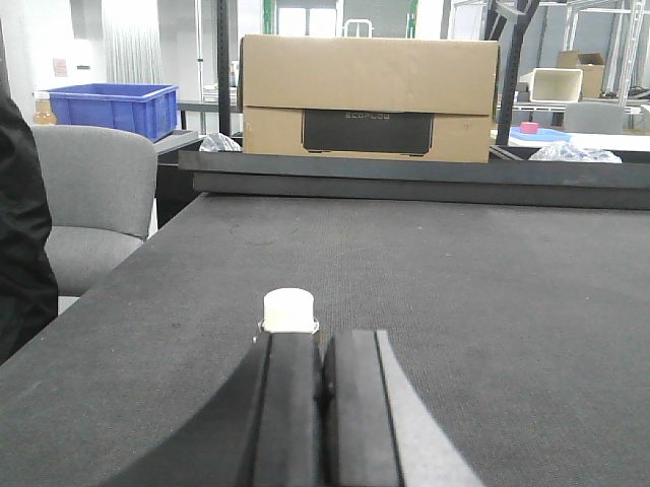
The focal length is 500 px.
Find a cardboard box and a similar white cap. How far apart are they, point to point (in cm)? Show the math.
Cardboard box: pixel (366, 96), depth ≈ 99.2 cm
Similar white cap: pixel (287, 309), depth ≈ 37.6 cm
Gap in the image plane ≈ 33.8 cm
Depth gap = 99.2 - 37.6 = 61.6 cm
Straight-line distance = sqrt(gap in the image plane^2 + depth gap^2) = sqrt(33.8^2 + 61.6^2) = 70.3 cm
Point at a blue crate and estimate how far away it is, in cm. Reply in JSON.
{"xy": [112, 107], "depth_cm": 161.0}
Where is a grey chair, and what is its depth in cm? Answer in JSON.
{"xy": [90, 203], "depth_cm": 140.5}
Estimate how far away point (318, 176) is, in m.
0.893
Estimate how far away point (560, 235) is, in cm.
73.9
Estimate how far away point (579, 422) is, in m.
0.345
